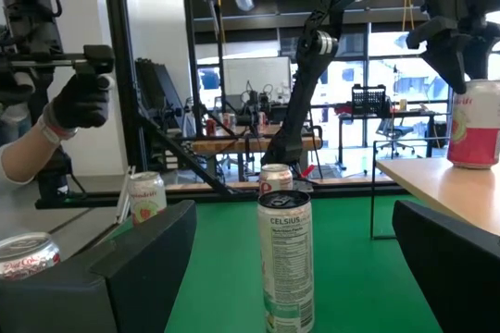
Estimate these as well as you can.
how much further forward from fingertips to the tall white can near [284, 204]
15.0 cm
Which way should the end effector shift to line up with the red-and-white can near [480, 105], left or right?
right
Along the line the hand is pointing, how far ahead of the fingertips does the red-and-white can near [480, 105] lie?
30.9 cm
